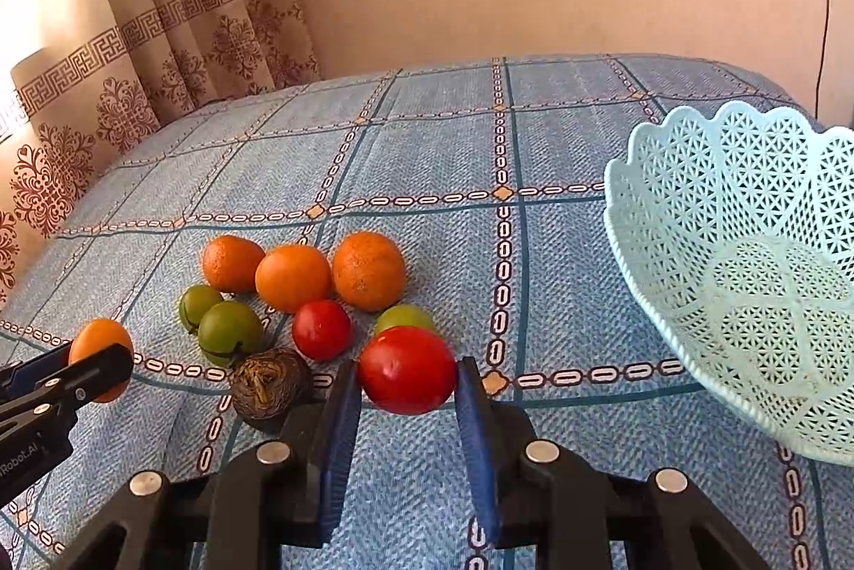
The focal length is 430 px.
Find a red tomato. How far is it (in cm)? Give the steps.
Location: (405, 369)
Endpoints: (358, 370), (455, 370)
Size in the image = 455 - 358 = 97 px
True size ~ 2.7 cm
Distance = focal length * true size / size in the image = 430 * 2.7 / 97 = 12.0 cm
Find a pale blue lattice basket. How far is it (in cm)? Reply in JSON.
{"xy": [719, 221], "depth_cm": 19.6}
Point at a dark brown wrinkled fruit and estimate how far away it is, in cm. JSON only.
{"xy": [270, 381], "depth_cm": 17.7}
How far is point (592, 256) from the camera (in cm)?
21.6
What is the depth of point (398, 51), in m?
1.080
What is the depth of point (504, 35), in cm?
99.1
